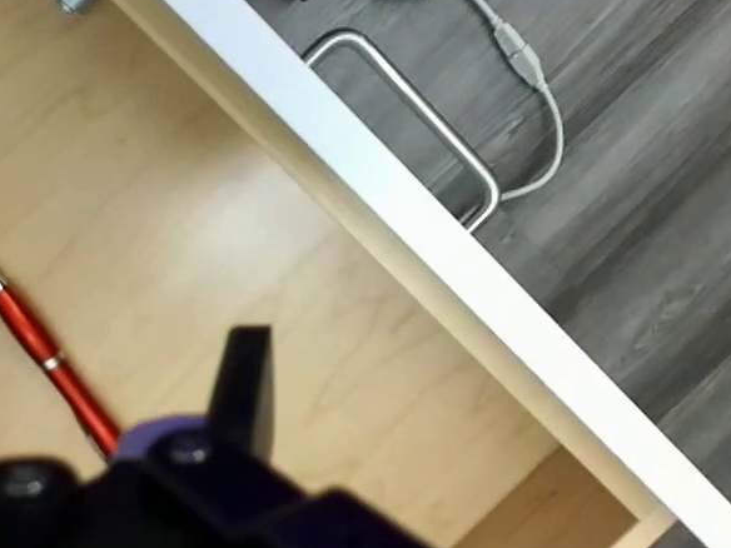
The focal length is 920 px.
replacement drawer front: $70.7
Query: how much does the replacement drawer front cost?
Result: the replacement drawer front costs $70.7.
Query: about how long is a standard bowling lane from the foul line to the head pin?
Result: it's 60 feet, or about 18.3 metres.
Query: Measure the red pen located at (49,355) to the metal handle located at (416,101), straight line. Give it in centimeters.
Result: ~76.6 cm
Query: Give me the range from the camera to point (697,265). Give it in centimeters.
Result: ~120.7 cm
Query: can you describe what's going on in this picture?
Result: the camera is looking down into an open drawer with a light wood interior and a white front. a red pen lies inside near a dark gripper, and a pale cable runs across the grey wood-look floor outside.
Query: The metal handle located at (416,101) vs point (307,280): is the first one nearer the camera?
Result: No
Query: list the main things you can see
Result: drawer, metal handle, red pen, pale cable, dark gripper, grey floor
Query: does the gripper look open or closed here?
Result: hard to tell from this view
